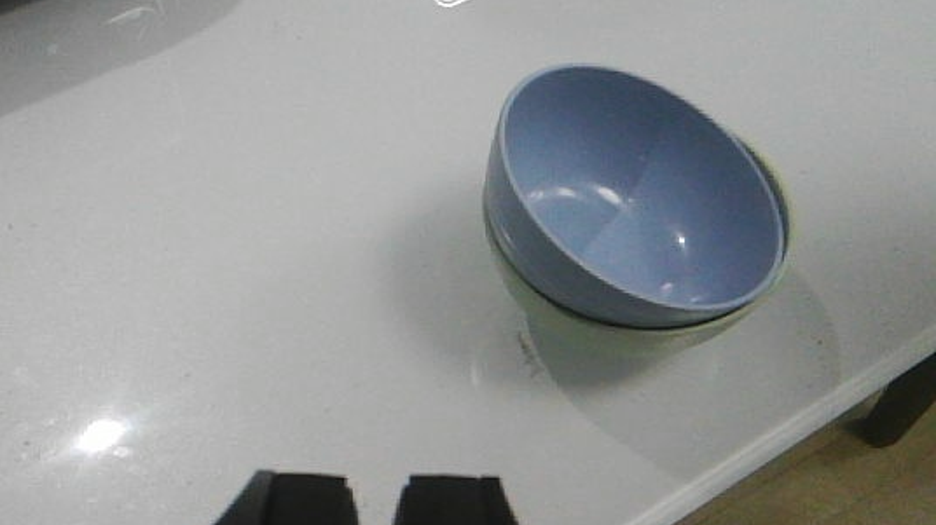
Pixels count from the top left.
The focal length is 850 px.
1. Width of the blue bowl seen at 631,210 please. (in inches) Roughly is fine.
5 inches
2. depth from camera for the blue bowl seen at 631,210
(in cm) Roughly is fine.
42 centimetres
